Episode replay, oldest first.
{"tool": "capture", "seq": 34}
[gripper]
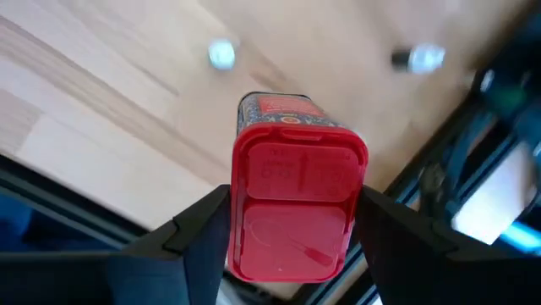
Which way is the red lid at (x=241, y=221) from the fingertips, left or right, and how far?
Something like 2.1cm to the left.
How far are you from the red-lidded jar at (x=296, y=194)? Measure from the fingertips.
1.2cm, roughly.
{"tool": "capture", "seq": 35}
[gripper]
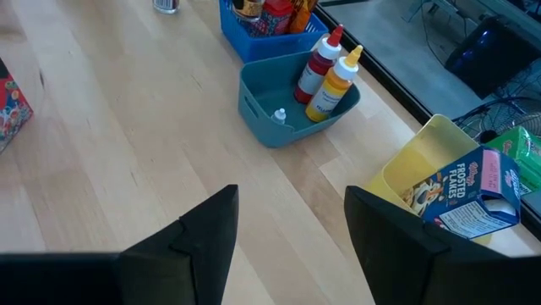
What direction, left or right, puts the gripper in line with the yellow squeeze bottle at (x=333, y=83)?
I'd say right.
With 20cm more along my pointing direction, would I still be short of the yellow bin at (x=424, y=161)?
yes
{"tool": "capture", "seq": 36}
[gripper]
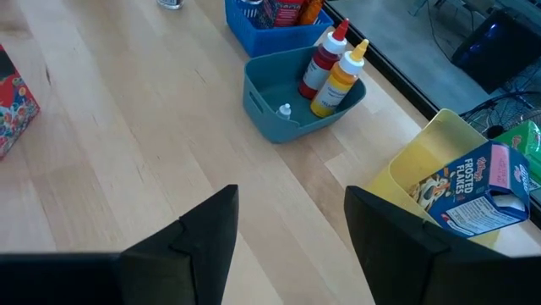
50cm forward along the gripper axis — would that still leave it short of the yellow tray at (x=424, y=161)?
no
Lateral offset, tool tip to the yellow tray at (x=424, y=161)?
For the yellow tray at (x=424, y=161): 21.7cm to the right.
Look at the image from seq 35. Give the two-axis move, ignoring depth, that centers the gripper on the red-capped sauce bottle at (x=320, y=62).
Approximately 5.4cm to the right and 3.8cm up.
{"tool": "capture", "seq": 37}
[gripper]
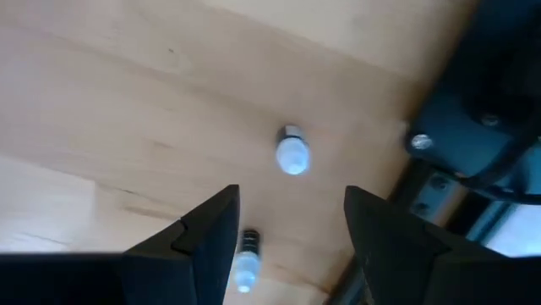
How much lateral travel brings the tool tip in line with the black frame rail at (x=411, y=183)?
8.7cm to the right, approximately.
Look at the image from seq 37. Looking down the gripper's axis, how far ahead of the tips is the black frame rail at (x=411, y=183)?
About 7.2cm along the axis.
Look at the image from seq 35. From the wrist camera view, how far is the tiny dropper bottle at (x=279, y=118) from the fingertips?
22.5cm away.
